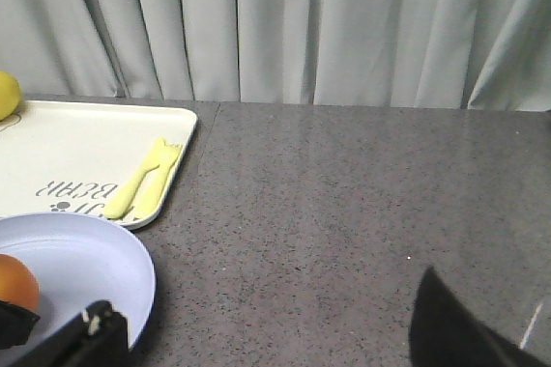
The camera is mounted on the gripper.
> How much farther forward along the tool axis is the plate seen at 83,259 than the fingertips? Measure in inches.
11.4
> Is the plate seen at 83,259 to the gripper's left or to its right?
left
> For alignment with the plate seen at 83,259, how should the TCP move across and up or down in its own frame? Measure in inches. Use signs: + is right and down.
[-6.4, 5.2]
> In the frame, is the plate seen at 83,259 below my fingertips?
no
